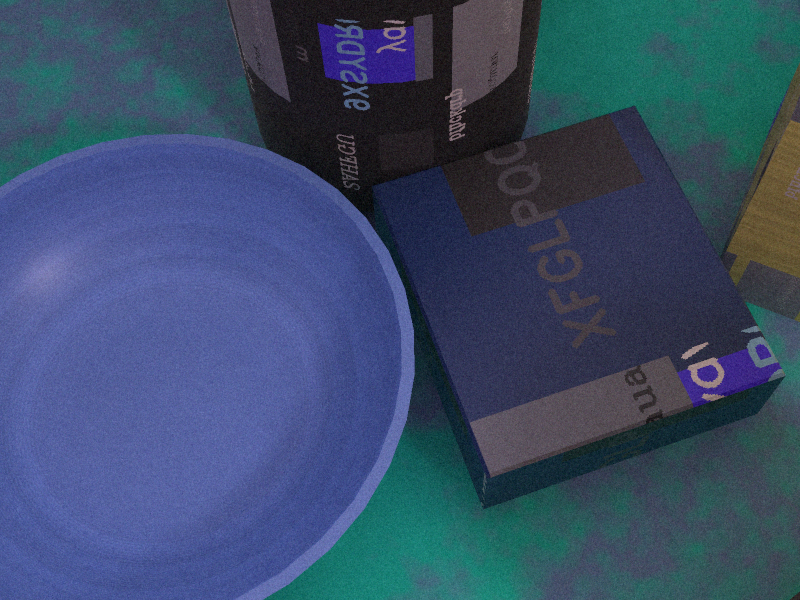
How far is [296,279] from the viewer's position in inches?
10.96

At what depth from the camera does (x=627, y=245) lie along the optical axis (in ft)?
0.859

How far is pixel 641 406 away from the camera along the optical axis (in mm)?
242

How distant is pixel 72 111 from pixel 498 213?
141 millimetres

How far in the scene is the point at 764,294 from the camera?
276 mm

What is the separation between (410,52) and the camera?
0.234 m

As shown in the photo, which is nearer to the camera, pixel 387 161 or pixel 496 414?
pixel 496 414

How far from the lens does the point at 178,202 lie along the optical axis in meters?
0.282

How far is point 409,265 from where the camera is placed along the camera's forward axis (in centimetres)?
26.1

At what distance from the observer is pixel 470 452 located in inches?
9.81

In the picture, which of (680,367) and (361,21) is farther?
(680,367)

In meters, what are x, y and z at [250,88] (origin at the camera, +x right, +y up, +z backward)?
(-0.040, 0.057, -0.283)

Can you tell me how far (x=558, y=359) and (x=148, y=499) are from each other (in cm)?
10.7

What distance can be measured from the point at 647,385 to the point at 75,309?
0.495 ft

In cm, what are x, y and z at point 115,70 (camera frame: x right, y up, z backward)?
(-8.9, 7.2, -32.7)

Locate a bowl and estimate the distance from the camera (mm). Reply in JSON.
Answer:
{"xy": [189, 371], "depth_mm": 275}

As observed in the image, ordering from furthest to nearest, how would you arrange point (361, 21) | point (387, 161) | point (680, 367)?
point (387, 161) → point (680, 367) → point (361, 21)

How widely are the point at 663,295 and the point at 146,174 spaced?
0.451 feet
